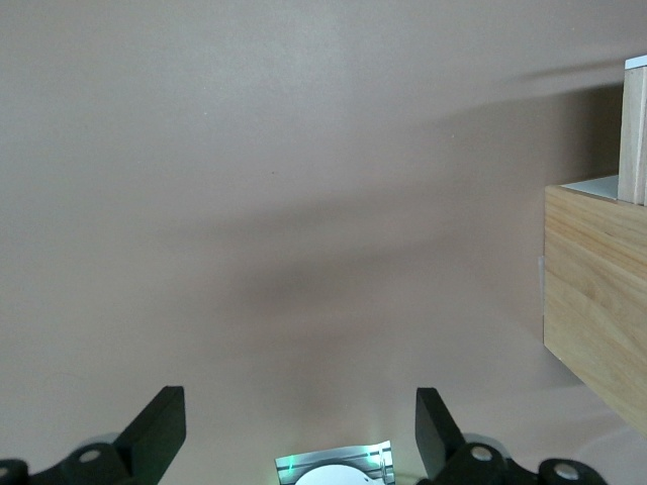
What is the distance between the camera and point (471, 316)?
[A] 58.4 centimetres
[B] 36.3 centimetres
A
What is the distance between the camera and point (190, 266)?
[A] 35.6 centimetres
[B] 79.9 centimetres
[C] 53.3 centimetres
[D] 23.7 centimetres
C
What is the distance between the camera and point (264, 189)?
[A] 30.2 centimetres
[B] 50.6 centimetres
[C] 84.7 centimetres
B
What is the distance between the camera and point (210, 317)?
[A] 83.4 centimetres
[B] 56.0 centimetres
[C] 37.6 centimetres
B
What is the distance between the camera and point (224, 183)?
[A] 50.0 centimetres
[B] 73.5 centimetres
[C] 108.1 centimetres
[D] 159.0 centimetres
A
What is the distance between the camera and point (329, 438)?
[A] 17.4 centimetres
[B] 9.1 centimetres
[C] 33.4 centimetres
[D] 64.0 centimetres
D
